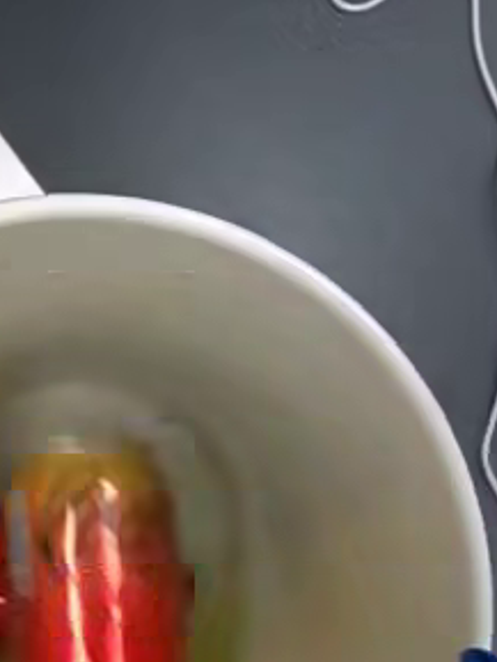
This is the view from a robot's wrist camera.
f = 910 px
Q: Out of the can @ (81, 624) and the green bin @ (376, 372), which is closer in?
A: the green bin
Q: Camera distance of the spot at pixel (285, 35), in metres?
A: 1.25 m
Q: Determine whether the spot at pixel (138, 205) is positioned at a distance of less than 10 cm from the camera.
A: no
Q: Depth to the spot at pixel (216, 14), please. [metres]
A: 1.24 m
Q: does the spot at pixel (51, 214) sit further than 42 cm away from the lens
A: no
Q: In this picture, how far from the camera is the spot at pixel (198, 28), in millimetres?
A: 1233 mm
